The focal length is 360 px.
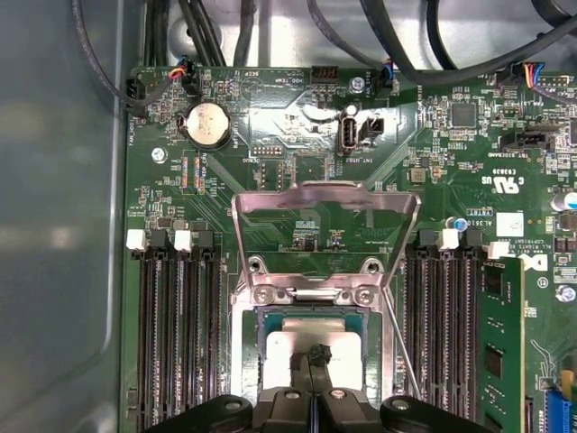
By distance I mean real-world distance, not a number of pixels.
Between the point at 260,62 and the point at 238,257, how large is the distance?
0.104 meters

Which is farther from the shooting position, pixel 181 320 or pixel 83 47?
pixel 181 320

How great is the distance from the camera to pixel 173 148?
172 mm

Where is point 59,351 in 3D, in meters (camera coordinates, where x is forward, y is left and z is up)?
(0.129, 0.083, -0.047)

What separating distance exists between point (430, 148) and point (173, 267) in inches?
5.31

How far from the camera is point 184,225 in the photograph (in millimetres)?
171

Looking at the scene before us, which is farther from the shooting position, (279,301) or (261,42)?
(261,42)

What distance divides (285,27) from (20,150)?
0.140 metres

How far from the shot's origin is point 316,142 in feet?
0.566

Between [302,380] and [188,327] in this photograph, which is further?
[188,327]

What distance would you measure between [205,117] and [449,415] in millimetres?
148

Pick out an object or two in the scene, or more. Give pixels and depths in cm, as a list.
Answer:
- motherboard (297, 116): 17.3 cm
- hinged metal load plate (325, 194): 17.1 cm
- cpu (286, 352): 16.1 cm

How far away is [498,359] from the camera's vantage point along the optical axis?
14.9 centimetres

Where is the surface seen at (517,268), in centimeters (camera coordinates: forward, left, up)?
(13.9, -9.1, -1.9)

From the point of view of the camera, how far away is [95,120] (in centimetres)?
15.0

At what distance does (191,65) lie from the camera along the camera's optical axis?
0.518 ft

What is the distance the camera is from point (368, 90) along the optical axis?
6.81 inches

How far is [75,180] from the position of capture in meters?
0.137
